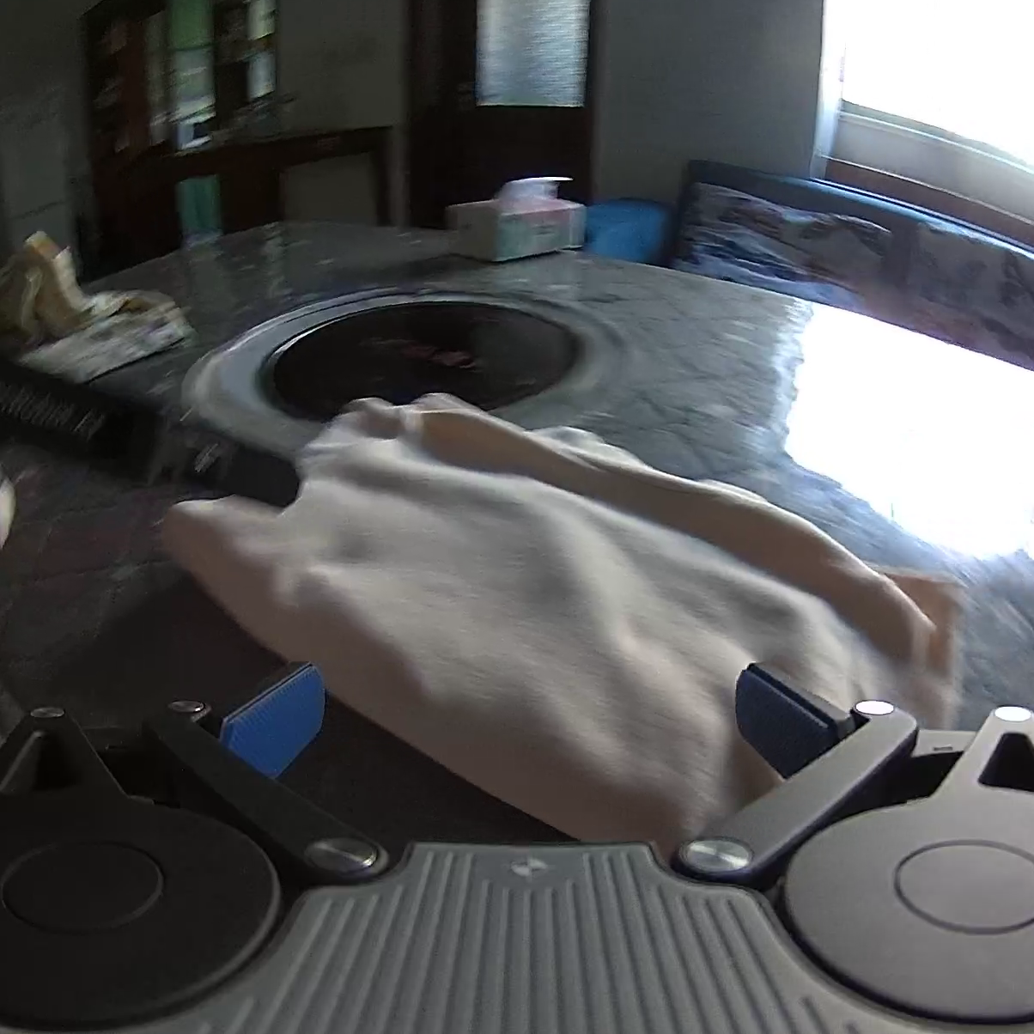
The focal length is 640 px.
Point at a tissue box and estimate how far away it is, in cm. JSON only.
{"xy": [488, 231], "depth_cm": 62.7}
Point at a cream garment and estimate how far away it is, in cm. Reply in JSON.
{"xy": [545, 611], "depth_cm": 20.0}
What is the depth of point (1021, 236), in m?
1.595
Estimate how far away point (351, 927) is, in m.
0.045
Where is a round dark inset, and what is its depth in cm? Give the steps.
Location: (493, 355)
Endpoints: (264, 368), (582, 346)
Span in the image = √((582 − 264)² + (368 − 346)²) = 319 px
True span ≈ 23.1 cm
Depth = focal length × true span ÷ span in the image = 640 × 23.1 ÷ 319 = 46.3 cm
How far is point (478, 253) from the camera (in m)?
0.647
